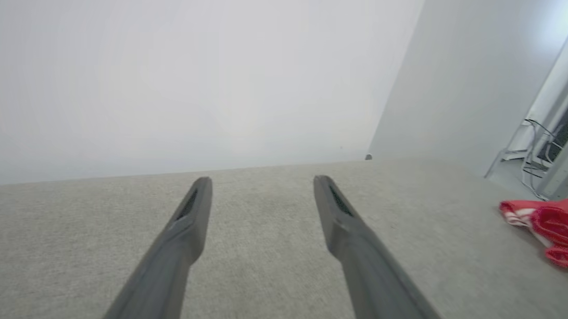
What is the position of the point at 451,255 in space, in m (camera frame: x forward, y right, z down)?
(0.279, 0.171, 0.098)

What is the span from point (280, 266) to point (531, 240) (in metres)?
0.333

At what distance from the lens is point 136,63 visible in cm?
37.9

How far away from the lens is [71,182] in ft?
0.915

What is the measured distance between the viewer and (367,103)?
0.668m

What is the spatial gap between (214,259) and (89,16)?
0.366 m

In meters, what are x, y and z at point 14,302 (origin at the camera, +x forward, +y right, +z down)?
(0.154, -0.177, 0.096)

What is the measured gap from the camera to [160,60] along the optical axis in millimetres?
393

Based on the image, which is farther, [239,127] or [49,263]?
[239,127]

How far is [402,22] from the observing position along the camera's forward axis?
591 millimetres

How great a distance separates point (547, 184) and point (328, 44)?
1394 mm

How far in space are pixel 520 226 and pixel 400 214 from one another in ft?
0.596

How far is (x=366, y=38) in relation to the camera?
566 mm

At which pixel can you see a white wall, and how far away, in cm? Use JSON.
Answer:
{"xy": [140, 69], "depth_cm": 38.6}

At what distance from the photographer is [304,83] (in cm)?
54.7

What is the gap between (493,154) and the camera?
1225 millimetres

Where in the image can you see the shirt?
[564,225]

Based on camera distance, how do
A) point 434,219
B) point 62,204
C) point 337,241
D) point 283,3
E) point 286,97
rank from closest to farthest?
point 337,241 < point 62,204 < point 434,219 < point 283,3 < point 286,97

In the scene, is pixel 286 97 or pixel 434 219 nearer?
pixel 434 219
